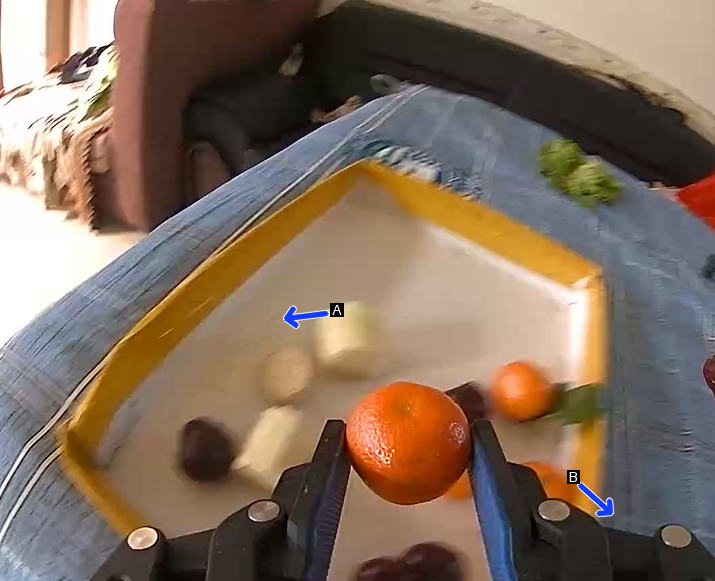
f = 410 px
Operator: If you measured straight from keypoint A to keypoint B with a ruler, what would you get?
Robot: Roughly 0.236 m in a straight line.
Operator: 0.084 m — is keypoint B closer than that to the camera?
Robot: No
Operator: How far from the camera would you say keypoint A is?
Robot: Estimated at 0.255 m.
